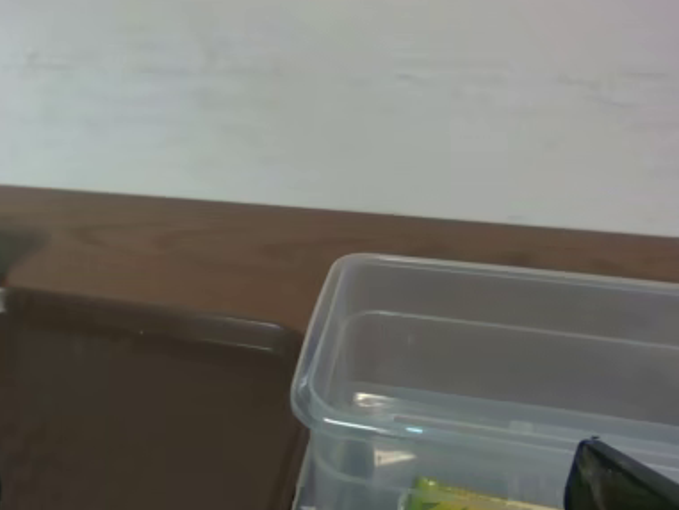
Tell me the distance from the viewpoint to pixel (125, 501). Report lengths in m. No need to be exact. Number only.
0.28
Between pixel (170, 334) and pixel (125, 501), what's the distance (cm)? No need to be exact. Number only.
15
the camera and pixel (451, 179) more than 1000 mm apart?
no
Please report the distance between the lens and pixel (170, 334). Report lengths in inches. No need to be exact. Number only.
16
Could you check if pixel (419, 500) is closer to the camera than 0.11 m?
no
